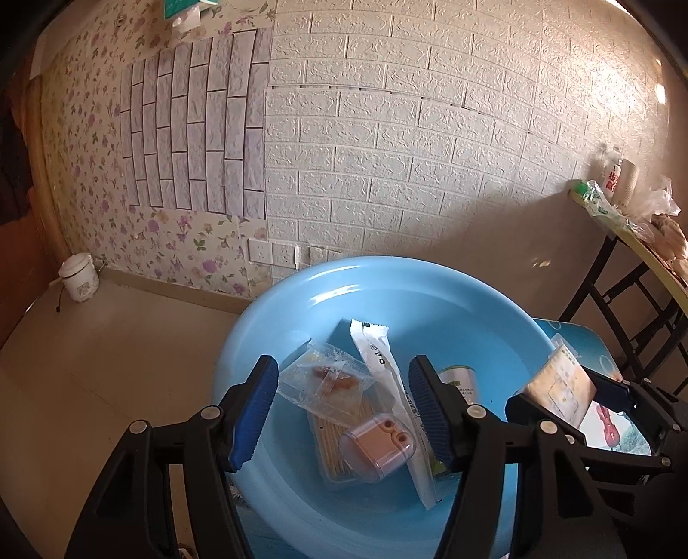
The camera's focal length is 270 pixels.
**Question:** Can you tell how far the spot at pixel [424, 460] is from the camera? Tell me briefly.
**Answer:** The depth at the spot at pixel [424, 460] is 16.3 cm.

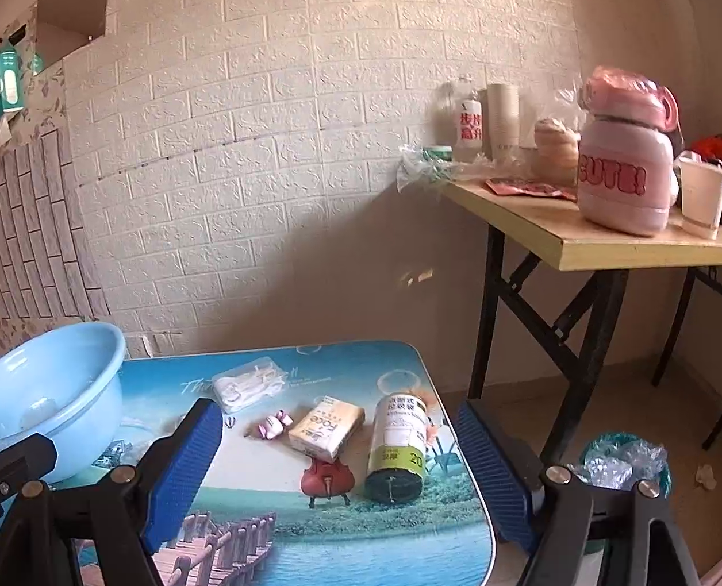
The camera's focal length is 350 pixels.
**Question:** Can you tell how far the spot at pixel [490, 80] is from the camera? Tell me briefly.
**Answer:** The depth at the spot at pixel [490, 80] is 68.7 cm.

